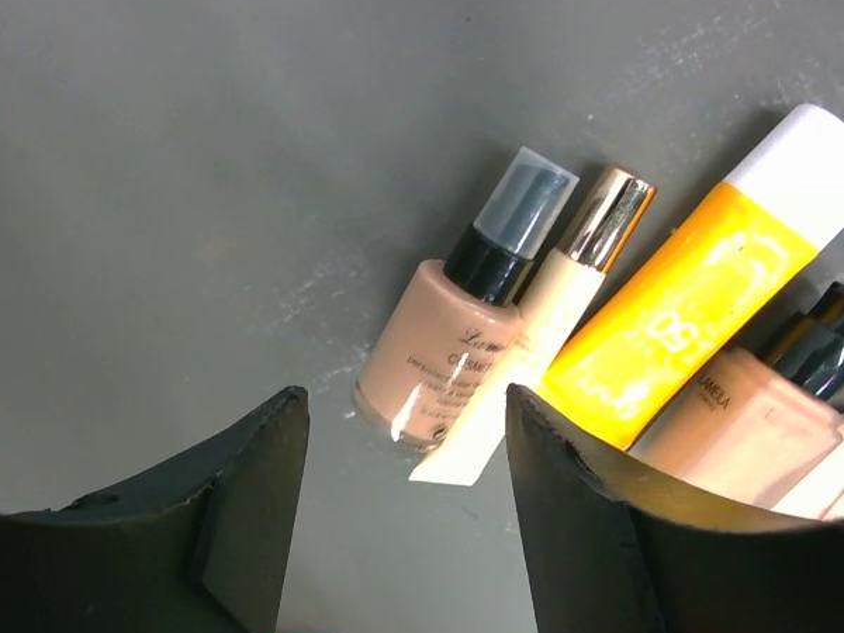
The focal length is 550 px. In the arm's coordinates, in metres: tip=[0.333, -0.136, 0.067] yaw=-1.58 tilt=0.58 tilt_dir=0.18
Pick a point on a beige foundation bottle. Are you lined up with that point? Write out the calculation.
Beige foundation bottle: at (453, 353)
Going straight down, the gripper lands at: (414, 368)
Error right in the picture ≈ 0.012 m
Error up in the picture ≈ 0.005 m
Picture right, in the arm's axes = (cos(yaw), sin(yaw)) = (cos(-1.58), sin(-1.58)) = (-0.009, -1.000)
Picture up, in the arm's axes = (-sin(yaw), cos(yaw)) = (1.000, -0.009)
Move = error right * picture right + error up * picture up = 0.012 * (-0.009, -1.000) + 0.005 * (1.000, -0.009) = (0.005, -0.012) m
New position = tip + move = (0.333, -0.136) + (0.005, -0.012) = (0.338, -0.148) m
Length of the move = sqrt(0.005^2 + (-0.012)^2) = 0.013 m
Lined up (within 0.02 m)? 0.013 < 0.02, so yes
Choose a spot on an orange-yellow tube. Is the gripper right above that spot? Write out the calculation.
Orange-yellow tube: at (680, 328)
Going straight down, the gripper lands at: (414, 368)
Error right in the picture ≈ 0.081 m
Error up in the picture ≈ 0.012 m
Picture right, in the arm's axes = (cos(yaw), sin(yaw)) = (cos(-1.58), sin(-1.58)) = (-0.009, -1.000)
Picture up, in the arm's axes = (-sin(yaw), cos(yaw)) = (1.000, -0.009)
Move = error right * picture right + error up * picture up = 0.081 * (-0.009, -1.000) + 0.012 * (1.000, -0.009) = (0.011, -0.081) m
New position = tip + move = (0.333, -0.136) + (0.011, -0.081) = (0.344, -0.217) m
Length of the move = sqrt(0.011^2 + (-0.081)^2) = 0.082 m
Lined up (within 0.02 m)? 0.082 >= 0.02, so no
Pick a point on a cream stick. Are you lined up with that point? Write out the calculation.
Cream stick: at (564, 289)
Going straight down, the gripper lands at: (414, 368)
Error right in the picture ≈ 0.045 m
Error up in the picture ≈ 0.023 m
Picture right, in the arm's axes = (cos(yaw), sin(yaw)) = (cos(-1.58), sin(-1.58)) = (-0.009, -1.000)
Picture up, in the arm's axes = (-sin(yaw), cos(yaw)) = (1.000, -0.009)
Move = error right * picture right + error up * picture up = 0.045 * (-0.009, -1.000) + 0.023 * (1.000, -0.009) = (0.023, -0.045) m
New position = tip + move = (0.333, -0.136) + (0.023, -0.045) = (0.356, -0.181) m
Length of the move = sqrt(0.023^2 + (-0.045)^2) = 0.051 m
Lined up (within 0.02 m)? 0.051 >= 0.02, so no
